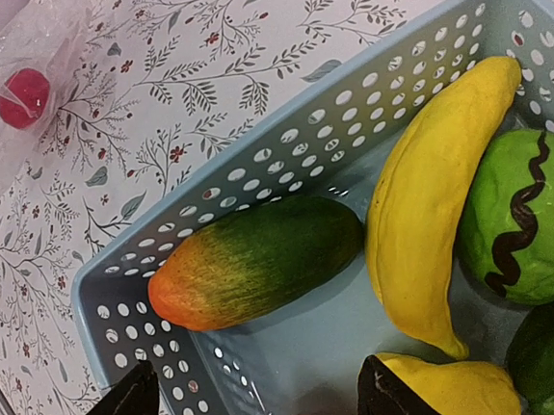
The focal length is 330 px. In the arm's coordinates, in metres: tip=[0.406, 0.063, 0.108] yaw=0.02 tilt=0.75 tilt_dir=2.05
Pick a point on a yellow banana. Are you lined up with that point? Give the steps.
Yellow banana: at (430, 167)
Going straight down, the gripper lands at: (322, 328)
Offset right in the image ≈ 0.061 m
Offset up in the image ≈ 0.069 m
Image right, in the arm's axes = (cos(yaw), sin(yaw)) = (cos(0.02), sin(0.02)) = (1.000, 0.020)
Image up, in the arm's axes = (-sin(yaw), cos(yaw)) = (-0.020, 1.000)
Move = offset right · image right + offset up · image up = 0.061 · (1.000, 0.020) + 0.069 · (-0.020, 1.000) = (0.060, 0.070) m
New position = tip + move = (0.406, 0.063) + (0.060, 0.070) = (0.466, 0.133) m
Distance to move = √(0.060² + 0.070²) = 0.092 m
Lined up (within 0.02 m)? 0.092 ≥ 0.02, so no
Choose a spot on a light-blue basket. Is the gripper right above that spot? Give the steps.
Light-blue basket: at (233, 380)
Going straight down, the gripper lands at: (322, 328)
Offset right in the image ≈ -0.059 m
Offset up in the image ≈ -0.038 m
Image right, in the arm's axes = (cos(yaw), sin(yaw)) = (cos(0.02), sin(0.02)) = (1.000, 0.020)
Image up, in the arm's axes = (-sin(yaw), cos(yaw)) = (-0.020, 1.000)
Move = offset right · image right + offset up · image up = -0.059 · (1.000, 0.020) + (-0.038) · (-0.020, 1.000) = (-0.058, -0.039) m
New position = tip + move = (0.406, 0.063) + (-0.058, -0.039) = (0.348, 0.024) m
Distance to move = √((-0.058)² + (-0.039)²) = 0.070 m
Lined up (within 0.02 m)? 0.070 ≥ 0.02, so no
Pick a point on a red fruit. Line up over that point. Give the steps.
Red fruit: at (27, 84)
Going straight down, the gripper lands at: (322, 328)
Offset right in the image ≈ -0.326 m
Offset up in the image ≈ 0.259 m
Image right, in the arm's axes = (cos(yaw), sin(yaw)) = (cos(0.02), sin(0.02)) = (1.000, 0.020)
Image up, in the arm's axes = (-sin(yaw), cos(yaw)) = (-0.020, 1.000)
Move = offset right · image right + offset up · image up = -0.326 · (1.000, 0.020) + 0.259 · (-0.020, 1.000) = (-0.331, 0.252) m
New position = tip + move = (0.406, 0.063) + (-0.331, 0.252) = (0.075, 0.315) m
Distance to move = √((-0.331)² + 0.252²) = 0.416 m
Already lined up (within 0.02 m)? 0.416 ≥ 0.02, so no
